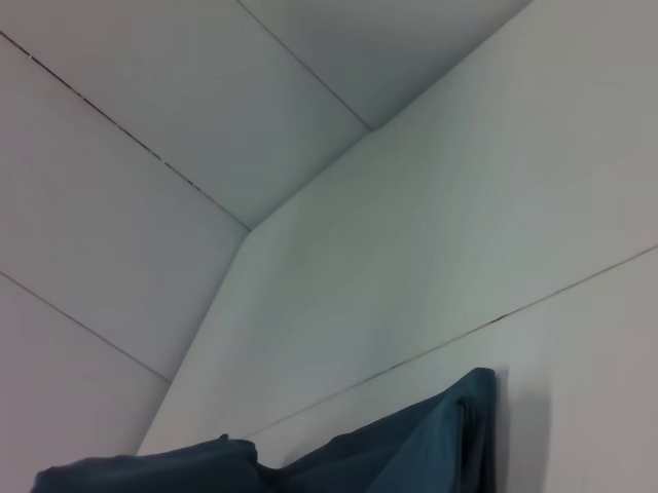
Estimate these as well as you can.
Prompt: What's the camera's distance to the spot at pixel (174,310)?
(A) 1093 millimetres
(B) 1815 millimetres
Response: A

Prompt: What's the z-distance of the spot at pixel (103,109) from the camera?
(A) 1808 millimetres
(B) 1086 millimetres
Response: B

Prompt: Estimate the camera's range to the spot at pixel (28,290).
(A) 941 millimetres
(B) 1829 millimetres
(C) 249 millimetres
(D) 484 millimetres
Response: A

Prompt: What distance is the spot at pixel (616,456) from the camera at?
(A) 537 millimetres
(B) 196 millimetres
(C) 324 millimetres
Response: C

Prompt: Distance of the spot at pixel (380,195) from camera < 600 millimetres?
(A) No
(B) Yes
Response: A

